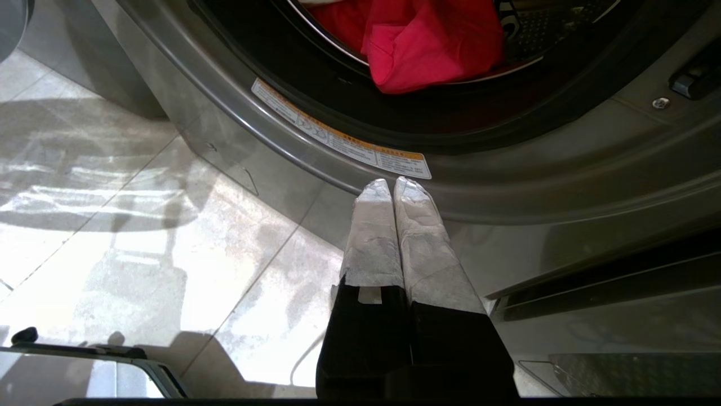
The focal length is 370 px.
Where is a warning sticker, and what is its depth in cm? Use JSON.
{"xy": [343, 144], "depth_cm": 44.5}
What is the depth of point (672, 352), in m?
0.33
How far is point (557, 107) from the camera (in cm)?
25.7
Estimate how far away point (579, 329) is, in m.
0.44
